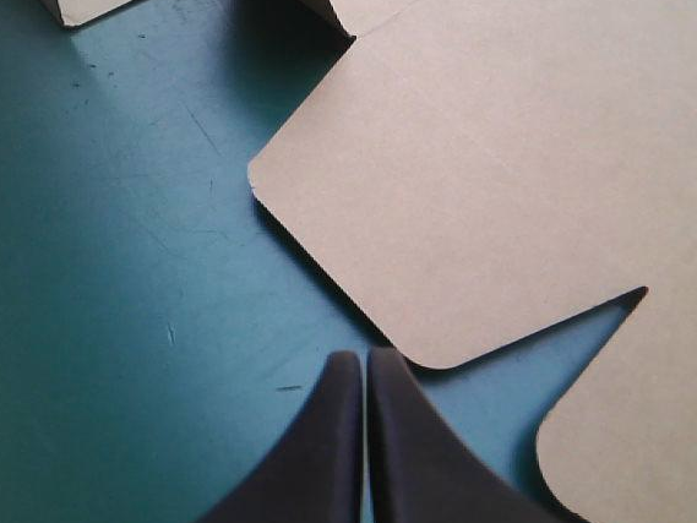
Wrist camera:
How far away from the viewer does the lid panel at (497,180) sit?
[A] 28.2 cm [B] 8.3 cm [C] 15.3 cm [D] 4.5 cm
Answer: A
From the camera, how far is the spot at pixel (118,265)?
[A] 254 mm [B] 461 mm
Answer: A
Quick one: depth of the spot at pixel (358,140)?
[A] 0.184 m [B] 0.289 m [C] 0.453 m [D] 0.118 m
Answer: B
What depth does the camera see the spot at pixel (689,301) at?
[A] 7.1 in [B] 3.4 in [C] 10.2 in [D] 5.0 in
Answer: C
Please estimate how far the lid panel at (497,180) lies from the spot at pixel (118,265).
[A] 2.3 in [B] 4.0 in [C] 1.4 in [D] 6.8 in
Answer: D
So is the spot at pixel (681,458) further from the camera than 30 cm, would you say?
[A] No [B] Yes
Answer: A
